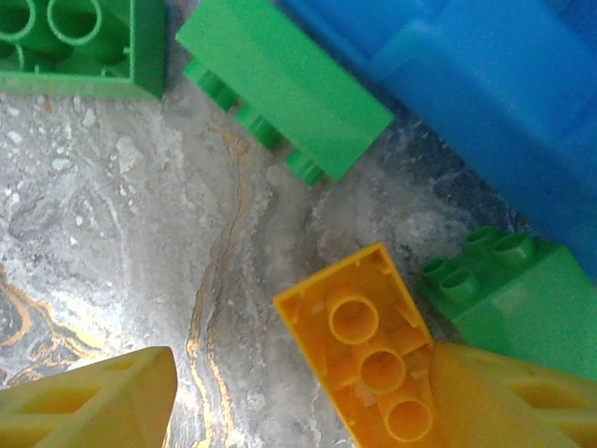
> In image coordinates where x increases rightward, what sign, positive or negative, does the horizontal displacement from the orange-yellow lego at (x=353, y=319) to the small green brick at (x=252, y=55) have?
Negative.
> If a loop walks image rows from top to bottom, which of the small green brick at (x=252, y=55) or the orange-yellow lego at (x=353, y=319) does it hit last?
The orange-yellow lego.
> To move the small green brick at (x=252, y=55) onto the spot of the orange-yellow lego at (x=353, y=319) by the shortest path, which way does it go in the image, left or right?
Right.
